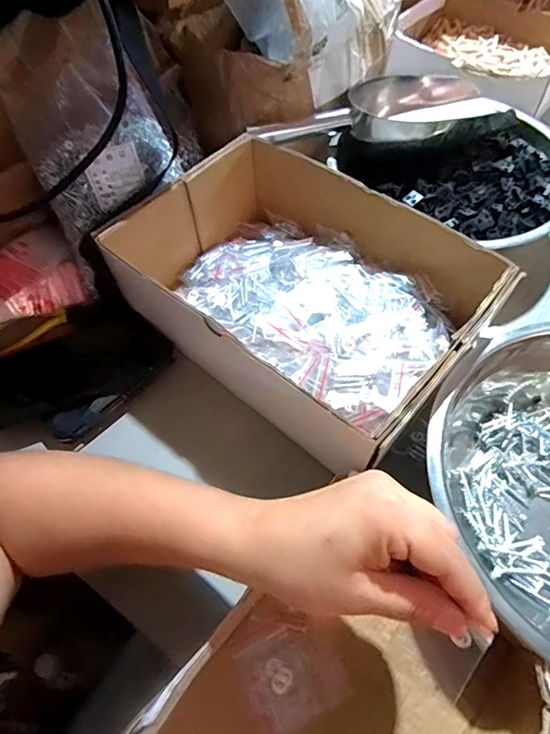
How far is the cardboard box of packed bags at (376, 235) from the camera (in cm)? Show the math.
Edges: (99, 234), (383, 458)
Actual span ≈ 32.1 cm
Span in pixels = √((383 − 99)² + (458 − 234)²) = 362 px
Focal length ≈ 450 px
Depth = focal length × actual span ÷ span in pixels = 450 × 32.1 ÷ 362 = 39.9 cm
